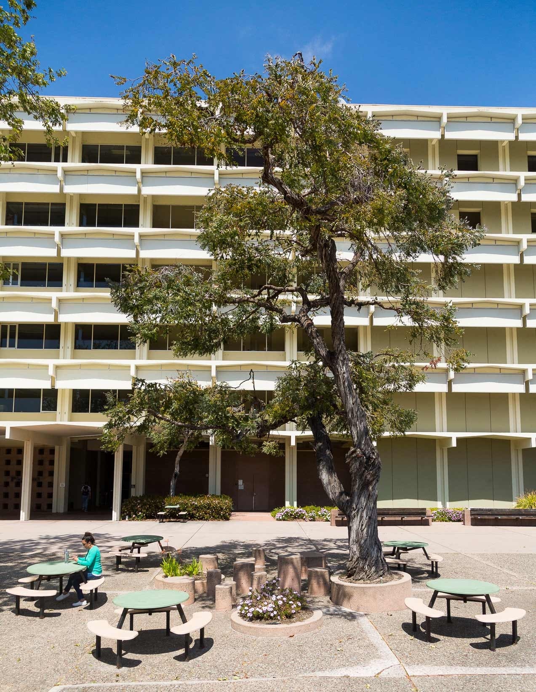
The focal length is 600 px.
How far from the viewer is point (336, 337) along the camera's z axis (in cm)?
1221

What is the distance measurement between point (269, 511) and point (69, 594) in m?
18.9

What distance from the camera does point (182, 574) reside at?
11.4m

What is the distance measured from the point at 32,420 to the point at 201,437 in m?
14.3

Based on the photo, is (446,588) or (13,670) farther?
(446,588)

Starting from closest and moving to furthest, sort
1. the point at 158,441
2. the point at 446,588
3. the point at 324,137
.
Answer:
the point at 446,588 → the point at 324,137 → the point at 158,441

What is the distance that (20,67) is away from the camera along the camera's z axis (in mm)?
14016

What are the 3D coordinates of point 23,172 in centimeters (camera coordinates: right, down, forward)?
(-1140, -809, 2814)

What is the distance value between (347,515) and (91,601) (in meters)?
4.92

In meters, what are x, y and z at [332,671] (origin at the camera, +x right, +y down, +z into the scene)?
(0.79, 3.99, 7.39)

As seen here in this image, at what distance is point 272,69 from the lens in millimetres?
11000

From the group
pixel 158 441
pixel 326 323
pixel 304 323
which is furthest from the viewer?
pixel 326 323

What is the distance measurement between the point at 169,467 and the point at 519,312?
18.3 m

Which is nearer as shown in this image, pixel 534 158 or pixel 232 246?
pixel 232 246

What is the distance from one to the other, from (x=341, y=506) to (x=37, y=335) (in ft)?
69.1

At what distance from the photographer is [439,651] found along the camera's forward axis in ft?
26.5

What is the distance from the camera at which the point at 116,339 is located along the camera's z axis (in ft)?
93.6

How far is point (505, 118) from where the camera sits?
1144 inches

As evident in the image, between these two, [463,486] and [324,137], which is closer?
[324,137]

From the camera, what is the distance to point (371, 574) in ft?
35.2

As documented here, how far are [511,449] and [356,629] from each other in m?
22.1

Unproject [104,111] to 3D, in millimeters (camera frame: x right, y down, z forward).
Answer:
(-7710, -11059, 28500)

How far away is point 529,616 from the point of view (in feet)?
31.9
